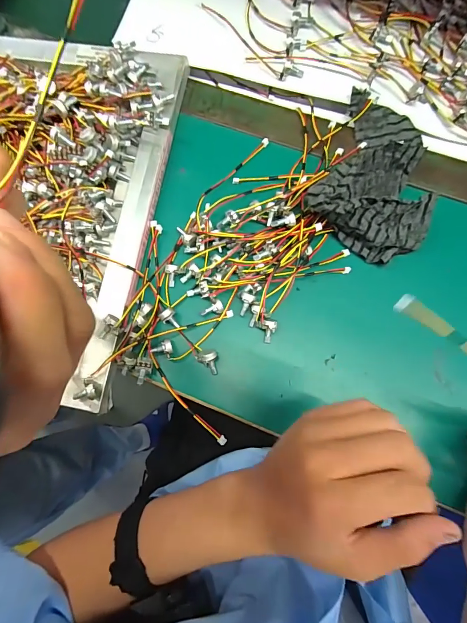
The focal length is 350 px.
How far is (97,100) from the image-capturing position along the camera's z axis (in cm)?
39.1

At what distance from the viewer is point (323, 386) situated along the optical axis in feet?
1.15

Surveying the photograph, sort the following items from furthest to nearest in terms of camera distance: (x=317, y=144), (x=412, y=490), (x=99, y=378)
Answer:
1. (x=317, y=144)
2. (x=99, y=378)
3. (x=412, y=490)

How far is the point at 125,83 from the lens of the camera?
391 millimetres

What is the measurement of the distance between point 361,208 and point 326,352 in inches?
5.76

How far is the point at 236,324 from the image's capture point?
14.48 inches

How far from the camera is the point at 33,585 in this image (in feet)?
0.79

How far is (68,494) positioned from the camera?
0.66 meters

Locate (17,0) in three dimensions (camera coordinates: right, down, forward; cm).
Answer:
(-29.7, -42.8, 48.2)

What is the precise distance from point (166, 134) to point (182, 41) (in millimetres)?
140

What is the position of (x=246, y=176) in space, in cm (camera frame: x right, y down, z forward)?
(1.5, -15.5, 40.0)

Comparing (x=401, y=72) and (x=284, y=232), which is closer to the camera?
(x=284, y=232)

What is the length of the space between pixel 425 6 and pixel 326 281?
357 millimetres

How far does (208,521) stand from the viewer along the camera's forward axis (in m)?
0.26

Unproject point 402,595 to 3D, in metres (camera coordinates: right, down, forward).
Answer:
(0.172, 0.290, 0.357)

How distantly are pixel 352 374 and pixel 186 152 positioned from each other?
1.035 feet

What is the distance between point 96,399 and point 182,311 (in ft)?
0.40

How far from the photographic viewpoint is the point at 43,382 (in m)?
0.09

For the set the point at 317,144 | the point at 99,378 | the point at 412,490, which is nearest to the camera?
the point at 412,490

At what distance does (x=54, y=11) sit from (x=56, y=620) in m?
0.69

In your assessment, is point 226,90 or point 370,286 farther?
point 226,90

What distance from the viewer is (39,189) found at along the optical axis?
373 mm
